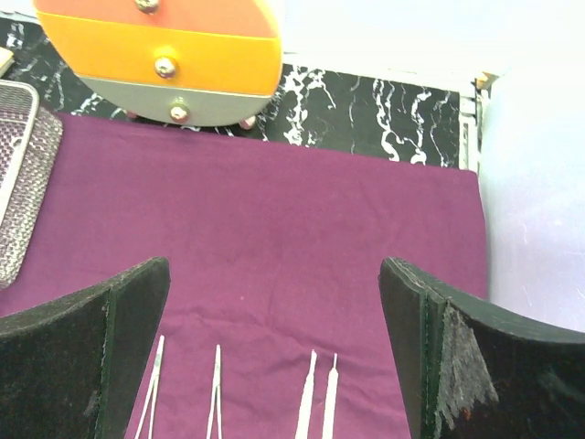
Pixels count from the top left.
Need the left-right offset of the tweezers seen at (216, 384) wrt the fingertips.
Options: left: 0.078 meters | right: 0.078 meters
left: 0.078 meters
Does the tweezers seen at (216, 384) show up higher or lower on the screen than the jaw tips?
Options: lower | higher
lower
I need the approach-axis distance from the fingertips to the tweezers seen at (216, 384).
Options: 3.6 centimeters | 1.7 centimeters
3.6 centimeters
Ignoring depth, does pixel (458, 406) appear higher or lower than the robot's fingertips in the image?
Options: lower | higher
lower
